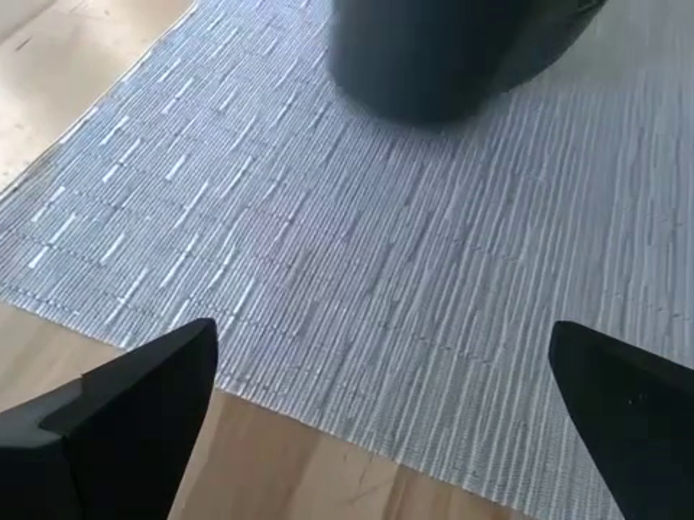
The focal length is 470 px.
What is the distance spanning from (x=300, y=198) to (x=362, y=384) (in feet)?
0.333

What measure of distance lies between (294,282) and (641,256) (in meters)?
0.173

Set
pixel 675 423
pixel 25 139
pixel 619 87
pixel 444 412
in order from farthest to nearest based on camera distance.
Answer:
1. pixel 619 87
2. pixel 25 139
3. pixel 444 412
4. pixel 675 423

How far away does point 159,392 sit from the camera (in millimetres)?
80

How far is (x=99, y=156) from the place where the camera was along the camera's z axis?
253mm

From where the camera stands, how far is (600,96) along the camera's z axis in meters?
0.290

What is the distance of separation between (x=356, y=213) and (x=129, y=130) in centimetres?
13.9

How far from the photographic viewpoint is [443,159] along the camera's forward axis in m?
0.260

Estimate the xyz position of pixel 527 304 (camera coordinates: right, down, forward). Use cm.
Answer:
(8.4, 2.1, 21.6)

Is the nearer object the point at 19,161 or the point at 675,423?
the point at 675,423

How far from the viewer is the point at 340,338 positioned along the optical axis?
0.675 feet

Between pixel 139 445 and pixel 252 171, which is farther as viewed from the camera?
pixel 252 171

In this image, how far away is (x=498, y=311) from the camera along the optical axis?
214 mm

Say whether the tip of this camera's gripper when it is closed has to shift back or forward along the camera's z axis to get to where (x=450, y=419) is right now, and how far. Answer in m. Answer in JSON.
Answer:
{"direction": "forward", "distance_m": 0.080}

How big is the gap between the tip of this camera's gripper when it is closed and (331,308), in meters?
0.105

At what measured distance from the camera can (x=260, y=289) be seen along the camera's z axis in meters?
0.216

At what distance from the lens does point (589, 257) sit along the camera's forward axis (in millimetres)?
230

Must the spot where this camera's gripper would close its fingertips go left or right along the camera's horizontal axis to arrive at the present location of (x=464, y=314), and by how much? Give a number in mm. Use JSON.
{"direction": "right", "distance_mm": 43}

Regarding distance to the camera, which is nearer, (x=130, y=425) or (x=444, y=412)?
(x=130, y=425)

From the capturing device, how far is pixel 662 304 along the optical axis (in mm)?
218

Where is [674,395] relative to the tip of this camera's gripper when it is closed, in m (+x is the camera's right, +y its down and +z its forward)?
(0.040, 0.001, -0.038)

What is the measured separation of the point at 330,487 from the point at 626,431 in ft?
0.401

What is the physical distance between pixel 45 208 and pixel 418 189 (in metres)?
0.190

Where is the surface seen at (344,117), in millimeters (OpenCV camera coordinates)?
(-1, -83, 274)

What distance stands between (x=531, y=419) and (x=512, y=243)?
86mm

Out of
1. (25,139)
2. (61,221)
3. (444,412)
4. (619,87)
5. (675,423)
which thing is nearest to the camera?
(675,423)

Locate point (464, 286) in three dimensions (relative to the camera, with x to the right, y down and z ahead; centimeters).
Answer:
(5.5, 1.3, 22.0)
